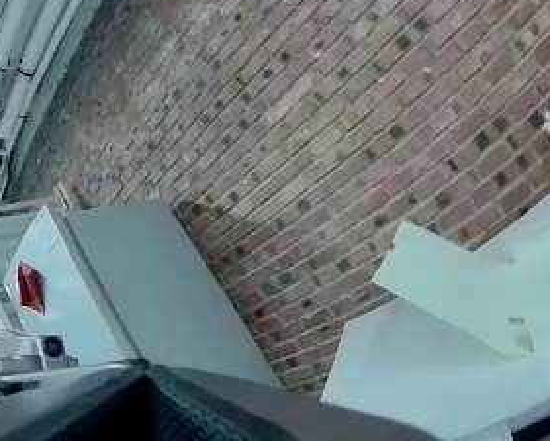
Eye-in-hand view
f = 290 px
[INFO] the surface at (196, 144)-the surface at (122, 238) closer to camera: The surface at (122, 238)
[INFO] depth of the surface at (228, 159): 107.9 centimeters
[INFO] Euclidean the surface at (83, 91)–the surface at (128, 332): 129.2 centimeters
[INFO] distance camera to the surface at (128, 332): 64.4 centimeters
[INFO] direct distance the surface at (14, 191)–the surface at (122, 238): 165.7 centimeters
[INFO] the surface at (83, 91) camera distance: 123.5 centimeters
[INFO] the surface at (14, 191) depth estimate: 159.8 centimeters
[INFO] distance camera to the surface at (339, 208): 100.0 centimeters
